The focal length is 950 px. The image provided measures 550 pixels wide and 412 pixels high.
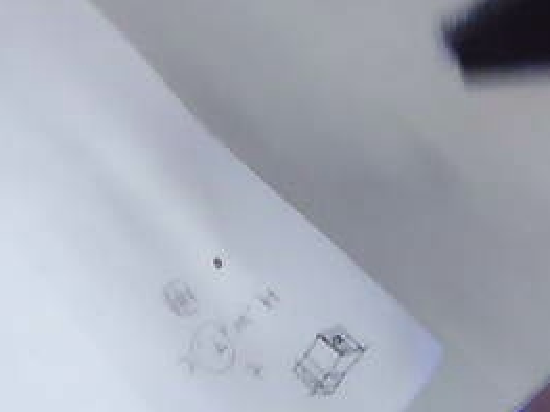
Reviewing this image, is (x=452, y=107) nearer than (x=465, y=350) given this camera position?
No

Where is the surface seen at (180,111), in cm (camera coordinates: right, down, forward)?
(-3.8, -3.7, 38.2)

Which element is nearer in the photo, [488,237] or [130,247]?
[130,247]

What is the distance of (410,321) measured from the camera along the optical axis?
0.35 meters

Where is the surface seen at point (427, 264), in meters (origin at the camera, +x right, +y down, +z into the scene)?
(0.058, 0.023, 0.369)

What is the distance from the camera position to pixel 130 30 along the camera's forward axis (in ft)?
1.31

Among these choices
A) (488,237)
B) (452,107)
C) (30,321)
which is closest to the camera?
(30,321)

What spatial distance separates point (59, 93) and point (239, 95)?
0.240 ft

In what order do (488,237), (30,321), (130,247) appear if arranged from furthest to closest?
(488,237) > (130,247) > (30,321)

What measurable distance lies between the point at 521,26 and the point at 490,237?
17.9cm

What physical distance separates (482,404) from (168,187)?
0.14 metres

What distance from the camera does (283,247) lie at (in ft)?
1.17

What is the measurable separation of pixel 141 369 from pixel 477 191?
0.533 ft

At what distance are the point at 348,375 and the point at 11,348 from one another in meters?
0.12

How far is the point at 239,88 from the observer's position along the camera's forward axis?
0.40m

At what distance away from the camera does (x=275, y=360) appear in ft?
1.08

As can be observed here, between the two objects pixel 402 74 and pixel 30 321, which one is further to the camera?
pixel 402 74

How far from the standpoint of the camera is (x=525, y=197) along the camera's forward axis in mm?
400

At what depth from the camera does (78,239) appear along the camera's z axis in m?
0.34

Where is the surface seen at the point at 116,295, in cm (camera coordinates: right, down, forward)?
(-5.5, 3.1, 32.7)

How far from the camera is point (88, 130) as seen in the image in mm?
366

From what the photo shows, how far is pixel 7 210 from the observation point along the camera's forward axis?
0.34 metres

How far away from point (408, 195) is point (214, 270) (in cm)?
9.0
